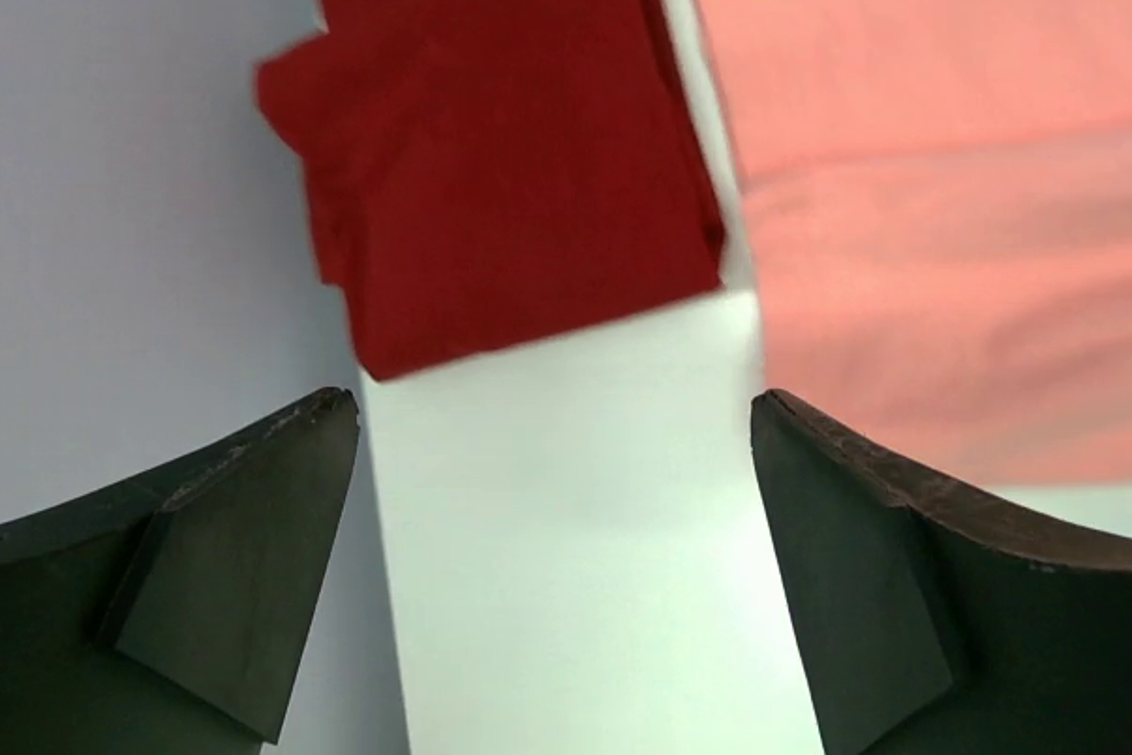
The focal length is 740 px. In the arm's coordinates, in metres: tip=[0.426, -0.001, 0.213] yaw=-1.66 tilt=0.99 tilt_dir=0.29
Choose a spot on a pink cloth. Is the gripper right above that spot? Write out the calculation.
Pink cloth: at (939, 27)
Going straight down, the gripper lands at: (775, 353)
Gap right in the picture: about 0.062 m
Gap up in the picture: about 0.124 m
Picture right, in the arm's axes = (cos(yaw), sin(yaw)) = (cos(-1.66), sin(-1.66)) = (-0.089, -0.996)
Picture up, in the arm's axes = (-sin(yaw), cos(yaw)) = (0.996, -0.089)
Move = gap right * picture right + gap up * picture up = 0.062 * (-0.089, -0.996) + 0.124 * (0.996, -0.089) = (0.118, -0.073) m
New position = tip + move = (0.426, -0.001) + (0.118, -0.073) = (0.544, -0.074) m
Length of the move = sqrt(0.118^2 + (-0.073)^2) = 0.139 m
Lined up (within 0.02 m)? 0.139 >= 0.02, so no
